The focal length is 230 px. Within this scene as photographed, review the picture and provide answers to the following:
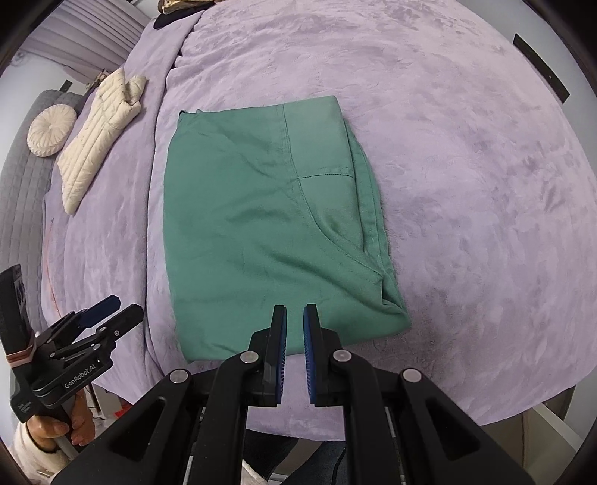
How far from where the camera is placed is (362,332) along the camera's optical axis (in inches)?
6.94

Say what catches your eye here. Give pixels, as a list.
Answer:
- round cream cushion (50,131)

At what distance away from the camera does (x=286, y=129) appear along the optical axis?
0.23 m

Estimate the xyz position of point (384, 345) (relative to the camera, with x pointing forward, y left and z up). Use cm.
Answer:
(19.6, -8.8, -8.7)

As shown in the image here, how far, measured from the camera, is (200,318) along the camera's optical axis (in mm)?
216

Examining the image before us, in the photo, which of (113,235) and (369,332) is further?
(113,235)

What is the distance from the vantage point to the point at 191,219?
23.9 cm

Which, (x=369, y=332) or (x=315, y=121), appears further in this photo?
(x=315, y=121)

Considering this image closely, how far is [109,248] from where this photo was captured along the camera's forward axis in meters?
0.36

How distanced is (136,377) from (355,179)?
0.46 meters

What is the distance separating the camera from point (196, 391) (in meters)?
0.06

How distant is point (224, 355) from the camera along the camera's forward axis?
0.20 metres

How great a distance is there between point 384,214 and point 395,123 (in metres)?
0.12

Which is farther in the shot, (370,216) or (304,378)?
(304,378)

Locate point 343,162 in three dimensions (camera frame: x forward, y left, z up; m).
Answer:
(0.194, -0.046, 0.084)

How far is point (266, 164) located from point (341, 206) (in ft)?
0.30

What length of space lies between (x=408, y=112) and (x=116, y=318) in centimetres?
38.4

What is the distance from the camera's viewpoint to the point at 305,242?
191 mm
